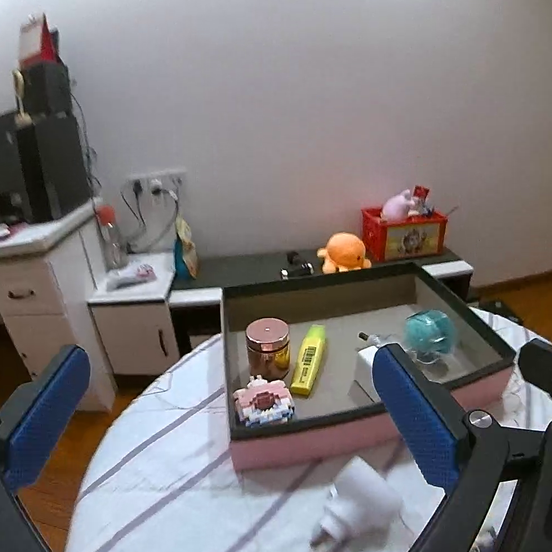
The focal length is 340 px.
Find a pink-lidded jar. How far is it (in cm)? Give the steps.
Pixel: (265, 334)
Endpoints: (247, 350), (289, 347)
Span in the image = sqrt((289 - 247)^2 + (350 - 347)^2) = 42 px
Actual span: about 4.3 cm
Distance = focal length * actual span / span in the image = 340 * 4.3 / 42 = 34.8 cm
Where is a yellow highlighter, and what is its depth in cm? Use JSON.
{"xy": [314, 342], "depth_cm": 36.6}
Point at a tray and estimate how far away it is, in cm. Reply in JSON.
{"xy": [336, 419], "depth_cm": 22.6}
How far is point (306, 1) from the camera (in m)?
1.093
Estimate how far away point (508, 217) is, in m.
1.380
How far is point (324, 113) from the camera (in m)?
1.260
